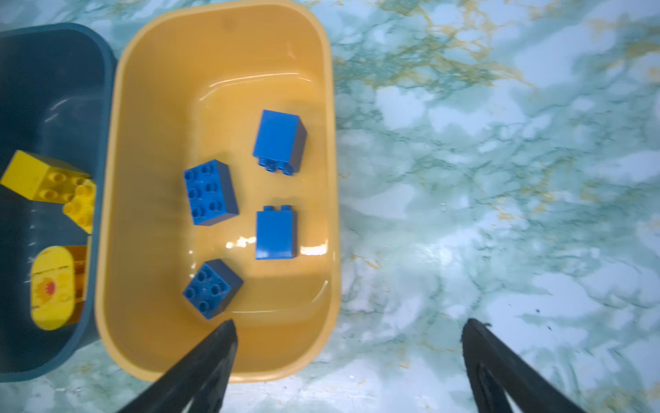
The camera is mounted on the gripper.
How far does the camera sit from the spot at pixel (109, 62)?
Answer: about 17.2 cm
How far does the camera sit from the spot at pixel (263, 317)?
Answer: about 19.9 cm
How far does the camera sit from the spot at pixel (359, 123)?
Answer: about 22.0 cm
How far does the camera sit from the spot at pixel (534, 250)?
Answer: about 19.4 cm
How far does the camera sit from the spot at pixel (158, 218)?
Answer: about 19.2 cm
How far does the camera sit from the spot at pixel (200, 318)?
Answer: about 19.8 cm
